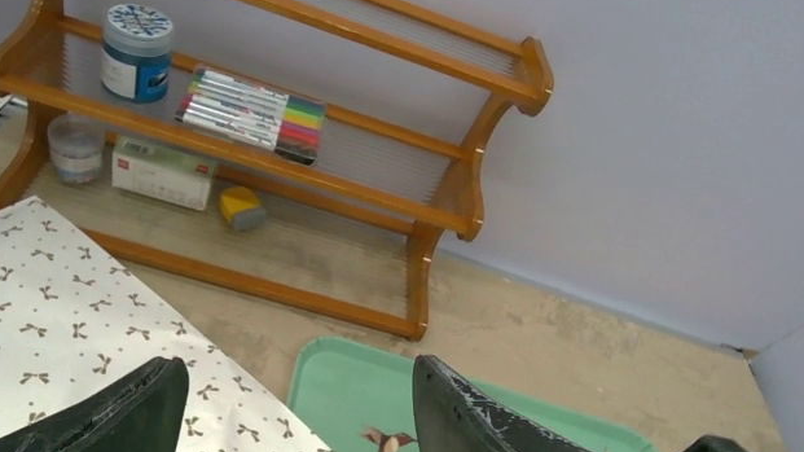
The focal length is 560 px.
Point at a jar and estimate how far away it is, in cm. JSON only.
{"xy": [136, 25], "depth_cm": 50.8}
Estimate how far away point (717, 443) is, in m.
0.26
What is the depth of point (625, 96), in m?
0.60
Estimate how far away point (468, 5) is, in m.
0.55
